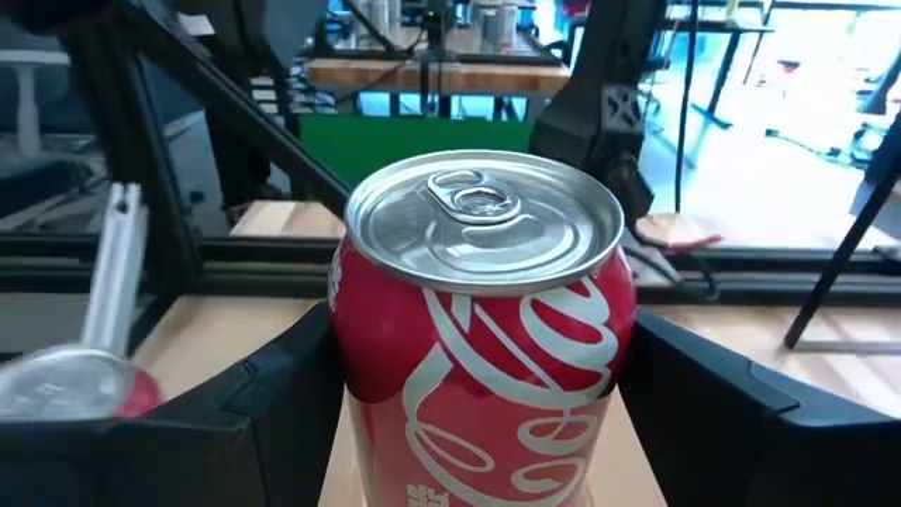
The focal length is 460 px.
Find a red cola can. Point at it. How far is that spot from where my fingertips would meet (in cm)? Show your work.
Where the fingertips would meet: pixel (492, 325), depth ~ 10.9 cm
Red cola can: pixel (483, 290), depth ~ 7.4 cm
Ahead = object depth - fingertip depth = 7.4 - 10.9 = -3.5 cm
Right of the fingertips ~ -0.5 cm
Down from the fingertips ~ -1.2 cm
Distance = sqrt(ahead**2 + right**2 + down**2) = sqrt((-3.5)**2 + (-0.5)**2 + (-1.2)**2) = 3.7 cm
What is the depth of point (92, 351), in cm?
18.1
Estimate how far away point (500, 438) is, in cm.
8.2
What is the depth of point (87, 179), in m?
1.999
